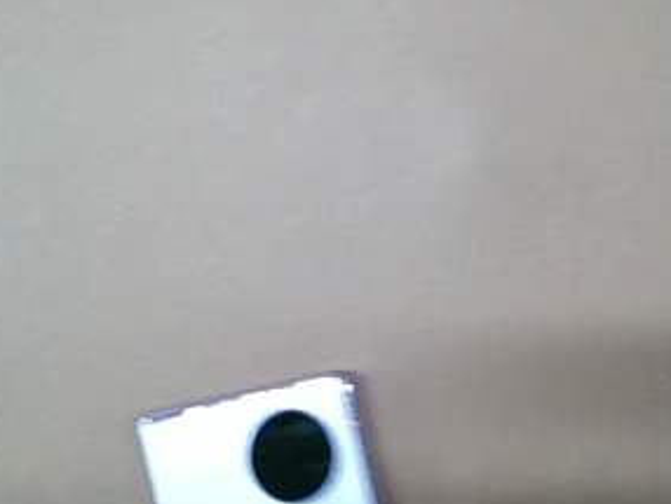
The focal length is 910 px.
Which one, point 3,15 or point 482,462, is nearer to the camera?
point 482,462

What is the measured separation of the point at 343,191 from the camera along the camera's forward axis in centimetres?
32.0

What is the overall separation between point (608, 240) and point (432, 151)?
67mm

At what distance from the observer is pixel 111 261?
33.9cm

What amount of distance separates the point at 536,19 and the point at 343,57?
6.8cm

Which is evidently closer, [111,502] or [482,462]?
[482,462]

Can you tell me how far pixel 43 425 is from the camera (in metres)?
0.35

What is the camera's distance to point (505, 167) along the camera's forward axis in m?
0.31

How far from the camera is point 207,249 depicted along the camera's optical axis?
0.33 m

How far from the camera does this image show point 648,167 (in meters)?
0.30

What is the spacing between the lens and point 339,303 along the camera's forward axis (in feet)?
1.05

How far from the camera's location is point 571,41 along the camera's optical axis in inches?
11.87

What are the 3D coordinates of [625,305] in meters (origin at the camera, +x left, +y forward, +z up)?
(-0.098, 0.300, -0.018)

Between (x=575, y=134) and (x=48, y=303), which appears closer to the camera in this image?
(x=575, y=134)

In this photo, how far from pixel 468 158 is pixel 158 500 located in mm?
162

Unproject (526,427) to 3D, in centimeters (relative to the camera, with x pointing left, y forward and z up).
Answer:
(-6.6, 30.8, -6.0)

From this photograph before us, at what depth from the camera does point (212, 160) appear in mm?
330

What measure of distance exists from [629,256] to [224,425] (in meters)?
0.15

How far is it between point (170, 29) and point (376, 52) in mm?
77

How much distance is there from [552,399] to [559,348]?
0.058 ft

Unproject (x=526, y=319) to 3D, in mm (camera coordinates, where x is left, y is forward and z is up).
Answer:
(-66, 307, -23)
